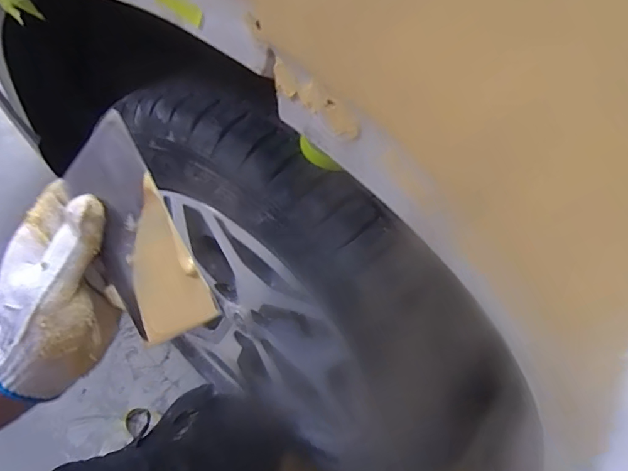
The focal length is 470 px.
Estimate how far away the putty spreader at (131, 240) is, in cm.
30.8
